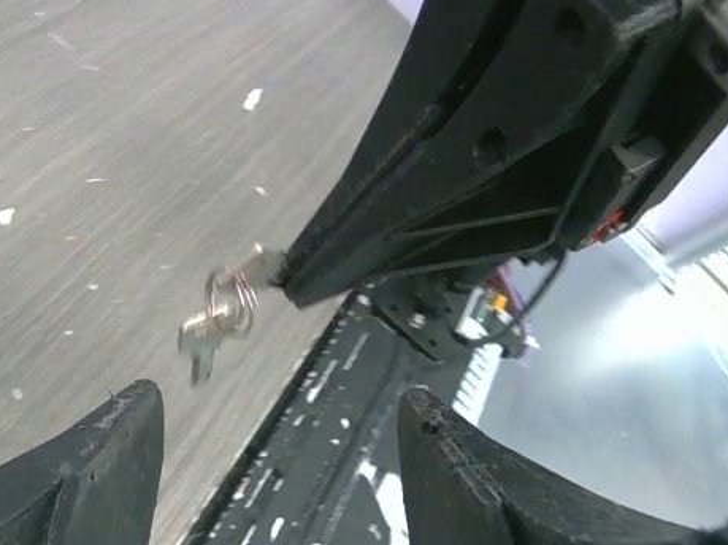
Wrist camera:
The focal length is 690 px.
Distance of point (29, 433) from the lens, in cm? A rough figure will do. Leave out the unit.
32

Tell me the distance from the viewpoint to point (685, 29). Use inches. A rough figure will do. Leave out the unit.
5

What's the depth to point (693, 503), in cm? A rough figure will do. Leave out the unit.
63

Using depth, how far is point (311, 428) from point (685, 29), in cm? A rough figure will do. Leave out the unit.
34

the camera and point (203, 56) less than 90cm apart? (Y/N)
Y

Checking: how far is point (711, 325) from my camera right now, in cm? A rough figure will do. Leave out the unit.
82

